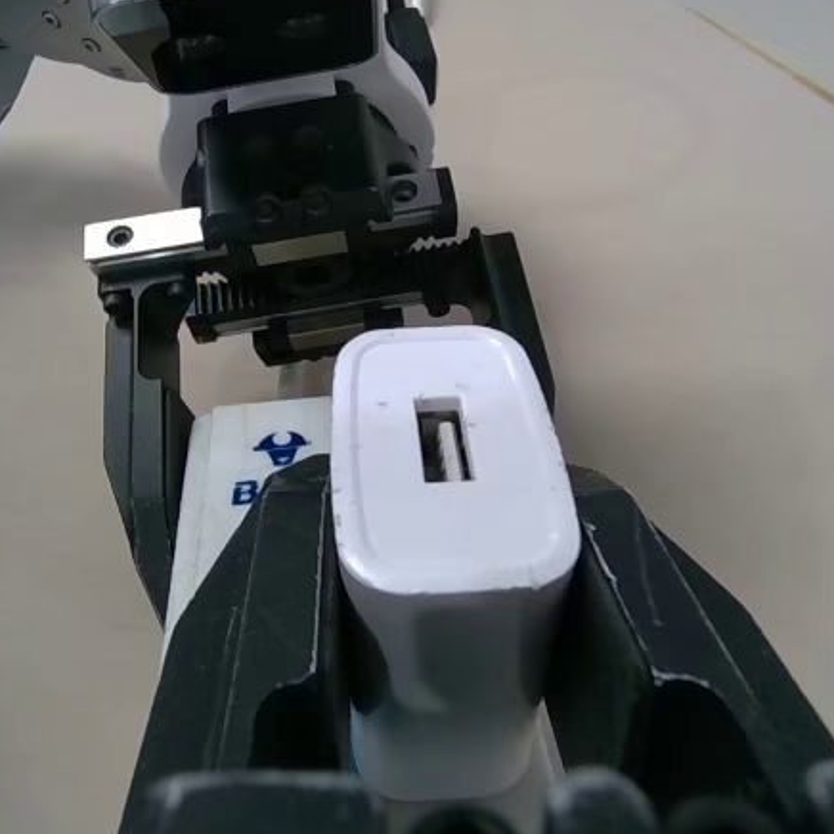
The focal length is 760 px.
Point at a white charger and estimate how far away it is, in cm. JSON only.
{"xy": [452, 505], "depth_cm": 7.1}
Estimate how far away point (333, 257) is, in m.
0.156
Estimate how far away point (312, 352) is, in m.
0.175
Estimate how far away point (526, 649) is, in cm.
7.2
